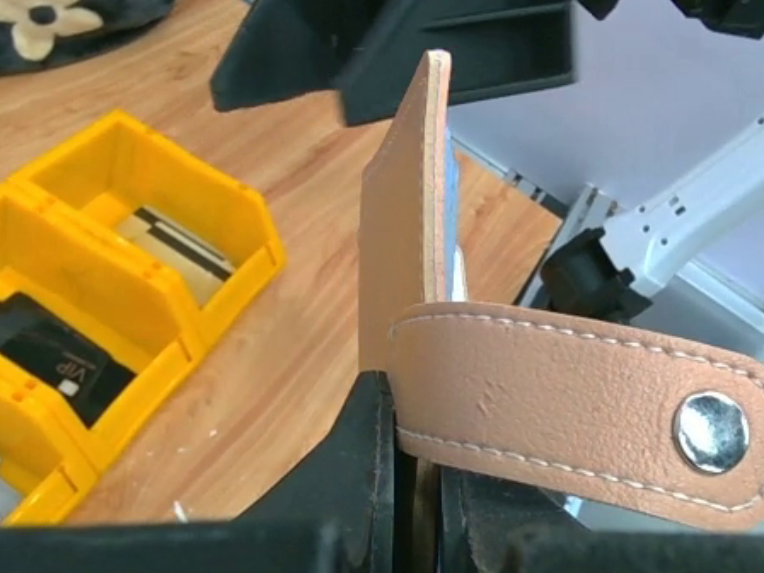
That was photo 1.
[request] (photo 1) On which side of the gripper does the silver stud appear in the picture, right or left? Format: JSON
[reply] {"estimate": "right"}
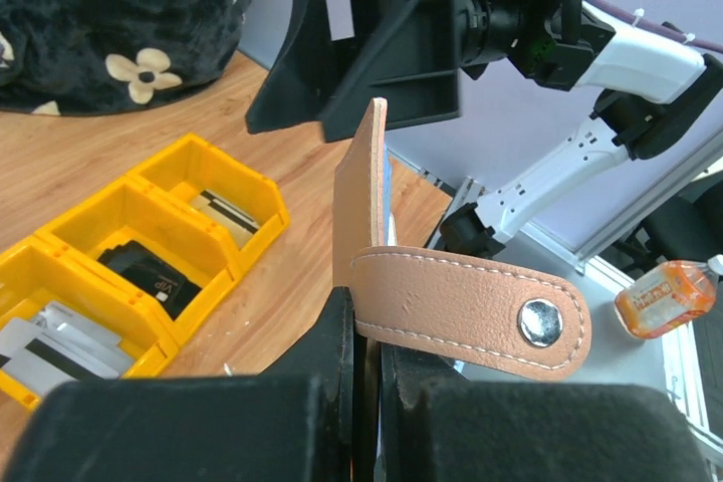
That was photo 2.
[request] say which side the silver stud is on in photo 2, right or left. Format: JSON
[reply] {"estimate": "right"}
